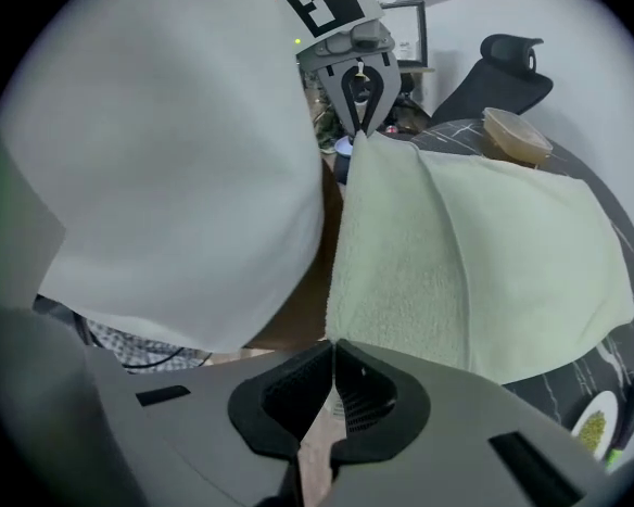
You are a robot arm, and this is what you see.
The direct distance between the towel @ (469, 245) and the point at (449, 269) works out to 44 millimetres.
Relative to the camera, the point at (335, 363) sits at a depth of 91 millimetres.
The camera sees the towel @ (469, 245) at a depth of 129 millimetres.
